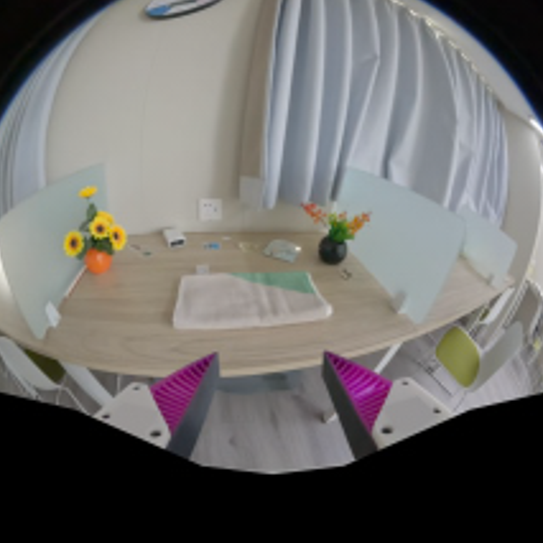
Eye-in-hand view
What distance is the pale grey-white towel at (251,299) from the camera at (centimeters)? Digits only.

53.1

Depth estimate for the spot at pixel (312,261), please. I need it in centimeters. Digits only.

76.7

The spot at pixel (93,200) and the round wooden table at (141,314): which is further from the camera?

spot at pixel (93,200)

